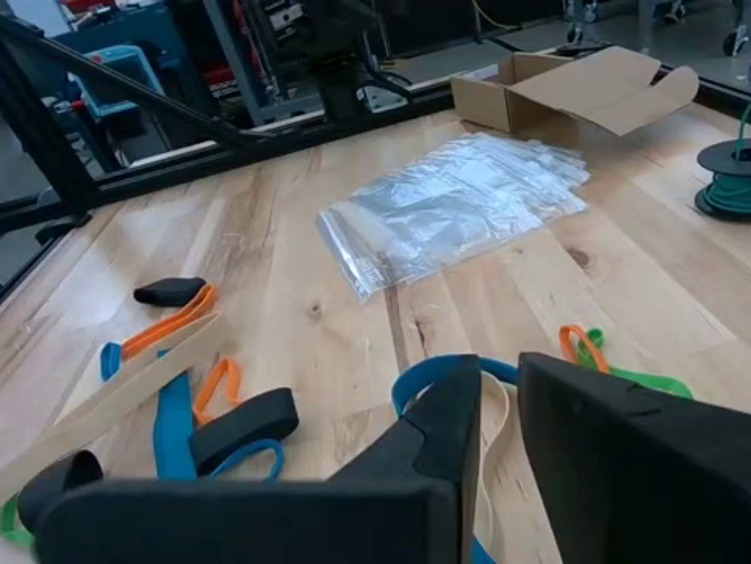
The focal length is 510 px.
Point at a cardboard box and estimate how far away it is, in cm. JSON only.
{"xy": [595, 86], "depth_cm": 51.5}
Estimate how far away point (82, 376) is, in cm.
35.3
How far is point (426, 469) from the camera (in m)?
0.058
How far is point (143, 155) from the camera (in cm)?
242.1
